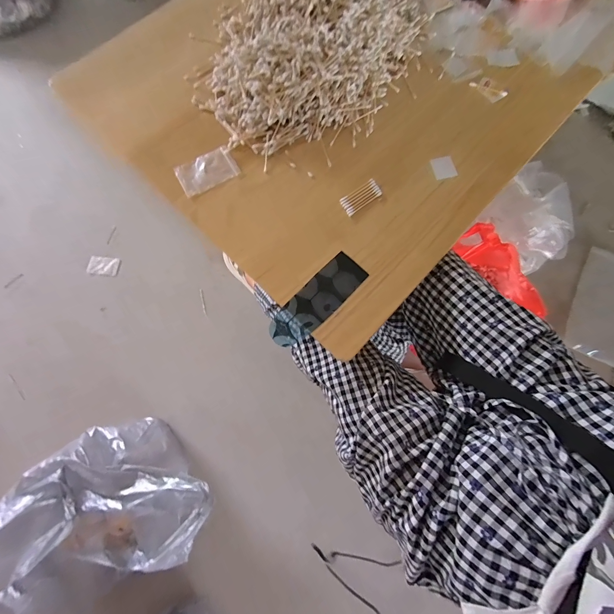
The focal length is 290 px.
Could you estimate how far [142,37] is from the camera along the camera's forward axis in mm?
590

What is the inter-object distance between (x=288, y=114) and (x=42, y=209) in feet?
3.641

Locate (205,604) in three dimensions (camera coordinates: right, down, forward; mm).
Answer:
(-270, 789, 772)

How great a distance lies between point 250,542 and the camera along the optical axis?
0.882m

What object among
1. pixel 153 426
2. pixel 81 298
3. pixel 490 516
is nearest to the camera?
pixel 490 516

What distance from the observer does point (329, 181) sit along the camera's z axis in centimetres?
50.8

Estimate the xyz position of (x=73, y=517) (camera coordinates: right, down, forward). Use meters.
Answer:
(-0.556, 0.501, 0.691)

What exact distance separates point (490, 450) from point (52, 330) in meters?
1.199

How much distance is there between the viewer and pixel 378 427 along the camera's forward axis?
387mm

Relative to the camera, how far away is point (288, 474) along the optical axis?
100.1 centimetres

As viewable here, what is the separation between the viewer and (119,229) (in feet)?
3.466

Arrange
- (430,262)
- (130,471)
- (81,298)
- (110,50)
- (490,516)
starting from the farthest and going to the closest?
(81,298), (130,471), (110,50), (430,262), (490,516)

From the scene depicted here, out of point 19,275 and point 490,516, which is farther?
point 19,275

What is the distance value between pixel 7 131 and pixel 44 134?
0.165 metres

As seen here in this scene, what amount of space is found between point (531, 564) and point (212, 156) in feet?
2.231

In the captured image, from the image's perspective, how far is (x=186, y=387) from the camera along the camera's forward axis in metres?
0.987

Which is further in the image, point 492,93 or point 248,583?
point 248,583

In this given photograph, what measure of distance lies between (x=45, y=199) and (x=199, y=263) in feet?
2.113

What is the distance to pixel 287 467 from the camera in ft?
3.311

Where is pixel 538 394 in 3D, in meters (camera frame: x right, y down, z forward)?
(0.286, 0.108, 0.359)

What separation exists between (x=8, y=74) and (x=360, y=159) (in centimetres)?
179.8

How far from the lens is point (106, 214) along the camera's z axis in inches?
42.07

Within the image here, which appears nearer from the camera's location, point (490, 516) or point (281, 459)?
point (490, 516)
